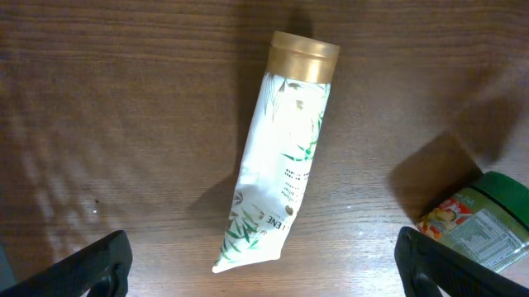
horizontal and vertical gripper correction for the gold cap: 2.4 cm right and 5.0 cm up
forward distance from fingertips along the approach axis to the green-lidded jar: 10.0 cm
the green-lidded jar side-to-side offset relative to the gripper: 17.6 cm right
